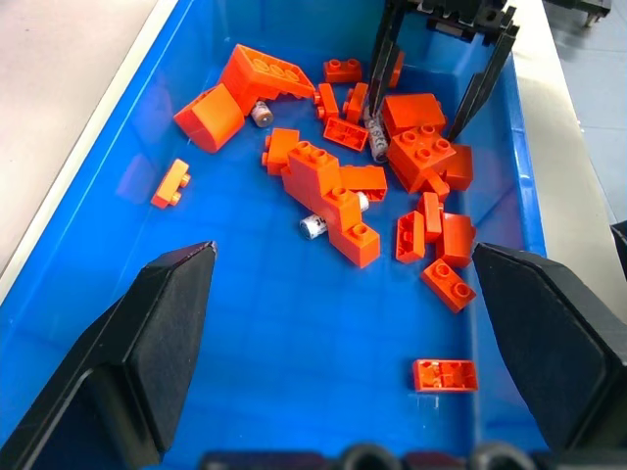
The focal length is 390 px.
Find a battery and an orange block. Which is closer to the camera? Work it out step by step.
Battery: at (262, 115), depth ≈ 26.4 cm
Orange block: at (177, 176), depth ≈ 23.5 cm
Depths: 23.5 < 26.4
Closer to the camera: orange block
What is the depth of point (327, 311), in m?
0.212
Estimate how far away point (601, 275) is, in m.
0.243
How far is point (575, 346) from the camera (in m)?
0.064
